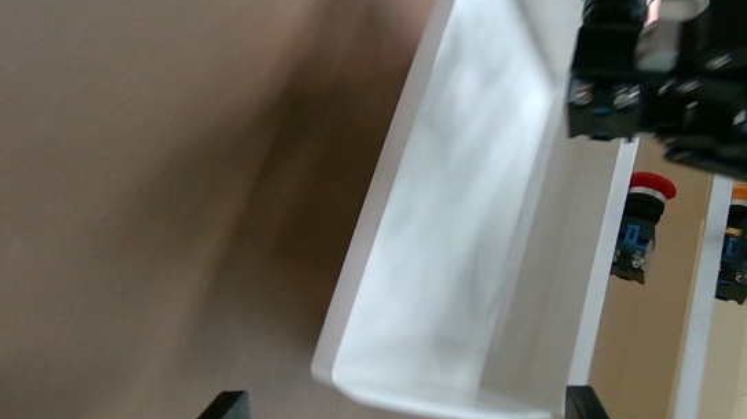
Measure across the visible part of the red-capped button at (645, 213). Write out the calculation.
True size ≈ 8.2 cm
Endpoints: (629, 281), (656, 173)
Apparent size = √((656 − 629)² + (281 − 173)²) = 111 px
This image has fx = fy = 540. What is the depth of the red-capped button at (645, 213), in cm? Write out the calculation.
Distance from the camera = focal length × true size / apparent size = 540 × 8.2 / 111 = 39.9 cm
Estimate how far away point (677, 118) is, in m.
0.22
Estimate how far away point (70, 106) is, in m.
0.19
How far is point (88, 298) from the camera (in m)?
0.21
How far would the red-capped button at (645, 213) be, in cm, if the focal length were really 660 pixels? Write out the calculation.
Distance from the camera = focal length × true size / apparent size = 660 × 8.2 / 111 = 48.8 cm
